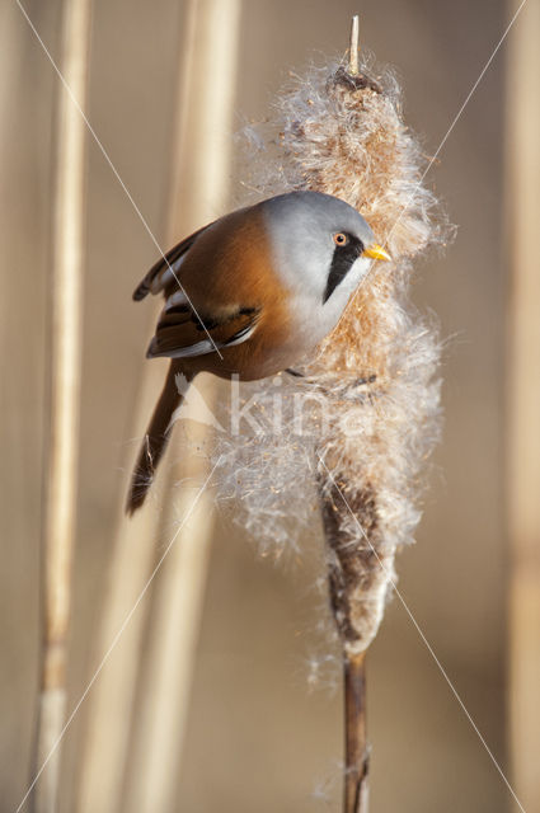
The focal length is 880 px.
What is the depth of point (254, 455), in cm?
28.3
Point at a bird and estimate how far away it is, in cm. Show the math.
Position in the image: (250, 300)
Edge pixels: (126, 508), (342, 201)
Apparent span = √((342 - 126)² + (508 - 201)²) = 375 px
Physical span ≈ 10.8 cm
Distance from the camera = focal length · physical span / apparent span = 880 · 10.8 / 375 = 25.3 cm
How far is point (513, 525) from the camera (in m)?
0.376
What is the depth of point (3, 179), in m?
0.366
